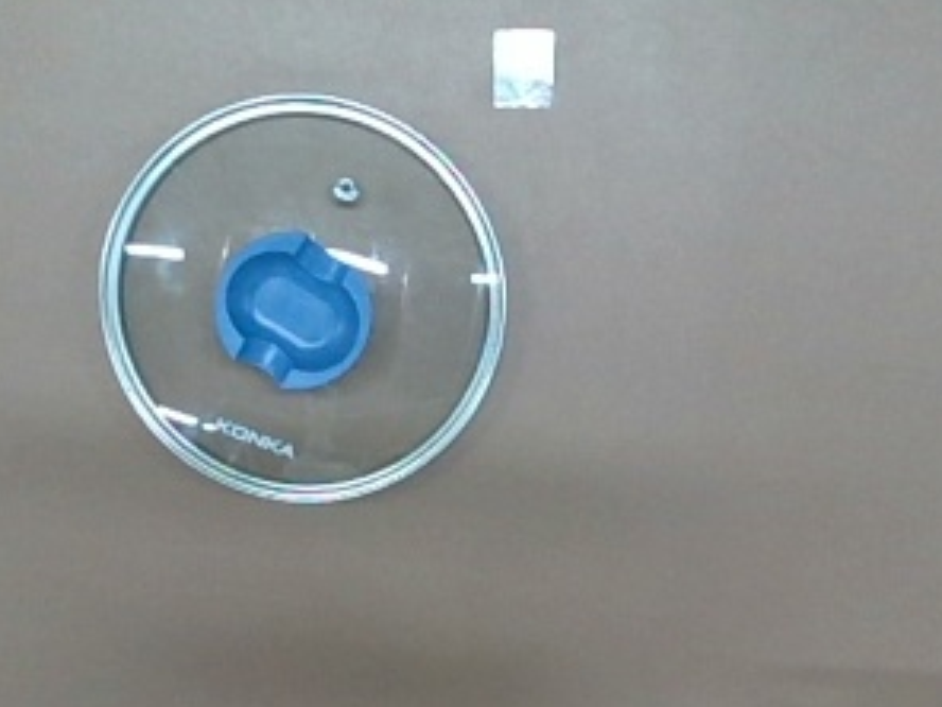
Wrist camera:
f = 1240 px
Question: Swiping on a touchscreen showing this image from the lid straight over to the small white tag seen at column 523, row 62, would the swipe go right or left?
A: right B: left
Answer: A

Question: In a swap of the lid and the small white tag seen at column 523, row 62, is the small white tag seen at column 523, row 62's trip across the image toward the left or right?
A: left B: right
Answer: A

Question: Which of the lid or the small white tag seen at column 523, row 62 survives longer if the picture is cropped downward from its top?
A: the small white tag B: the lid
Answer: B

